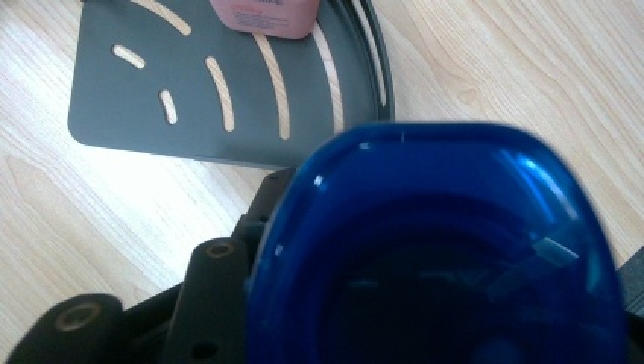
- Estimate the camera's range to the tray at (114, 99). Give it in m. No need to be exact.
- The tray at (114, 99) sits about 0.23 m away.
- Is the spot at pixel (227, 116) in excess of 0.3 m from the lens? Yes or no?
- No
- Estimate depth: the spot at pixel (445, 106). Give it in m. No need to be exact.
- 0.25 m, roughly.
- Compute the depth of the spot at pixel (611, 141) in camera coordinates. Give it in m. No need to be exact.
- About 0.26 m.
